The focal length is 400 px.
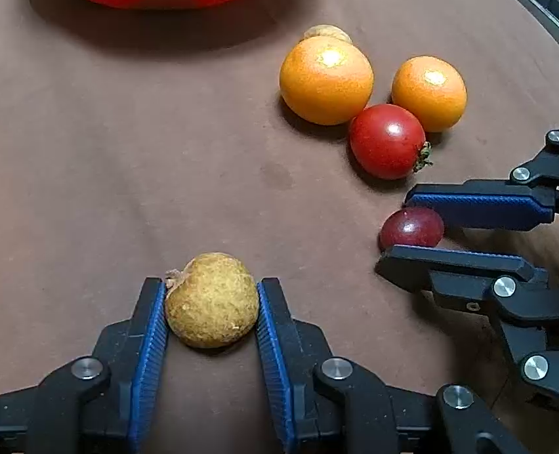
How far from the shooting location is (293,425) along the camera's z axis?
0.073m

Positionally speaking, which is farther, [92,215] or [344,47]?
[344,47]

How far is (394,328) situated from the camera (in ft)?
0.462

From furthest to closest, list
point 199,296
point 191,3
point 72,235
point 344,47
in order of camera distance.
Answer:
point 191,3
point 344,47
point 72,235
point 199,296

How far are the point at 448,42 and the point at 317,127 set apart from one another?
0.473 feet

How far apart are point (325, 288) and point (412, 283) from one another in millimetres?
32

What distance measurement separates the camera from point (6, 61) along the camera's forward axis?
15.9cm

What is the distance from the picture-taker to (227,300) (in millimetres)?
107

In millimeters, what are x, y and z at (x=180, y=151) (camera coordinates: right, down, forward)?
(-39, -30, 155)

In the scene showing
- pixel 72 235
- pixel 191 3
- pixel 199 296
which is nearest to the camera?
pixel 199 296

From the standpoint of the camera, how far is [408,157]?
0.500 feet

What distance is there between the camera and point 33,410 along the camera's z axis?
0.060m

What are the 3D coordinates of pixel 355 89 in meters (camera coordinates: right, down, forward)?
(0.032, -0.054, 0.154)

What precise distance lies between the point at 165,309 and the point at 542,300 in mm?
111

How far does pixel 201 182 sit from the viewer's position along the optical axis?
15.1 centimetres

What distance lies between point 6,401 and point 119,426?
0.026 meters

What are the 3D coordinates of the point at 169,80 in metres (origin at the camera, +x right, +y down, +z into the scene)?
(-0.049, -0.067, 0.172)

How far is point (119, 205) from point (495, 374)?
162mm

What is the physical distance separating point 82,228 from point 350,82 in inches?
4.56

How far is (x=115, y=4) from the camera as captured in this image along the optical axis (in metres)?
0.177

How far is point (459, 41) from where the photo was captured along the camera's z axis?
0.245m

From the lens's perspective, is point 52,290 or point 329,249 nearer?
point 52,290

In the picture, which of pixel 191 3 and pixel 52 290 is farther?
pixel 191 3
